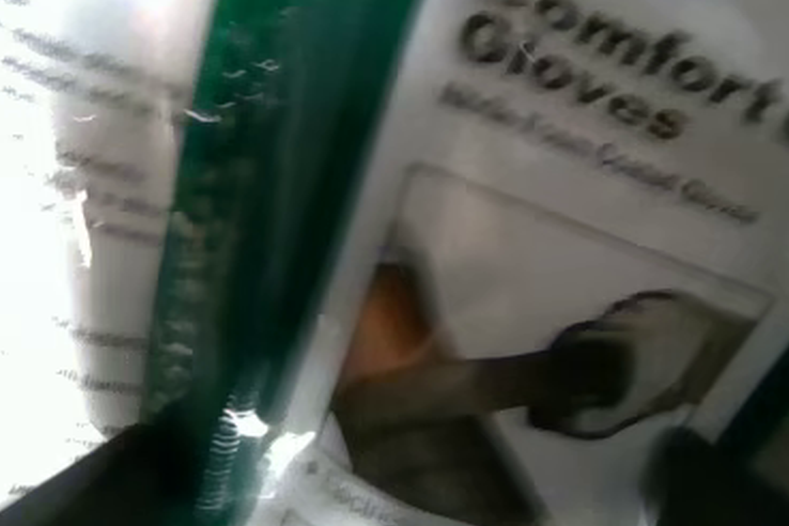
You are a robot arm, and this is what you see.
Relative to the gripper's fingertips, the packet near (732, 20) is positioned 3.4 centimetres to the right, 6.0 centimetres up and 0.0 centimetres back.
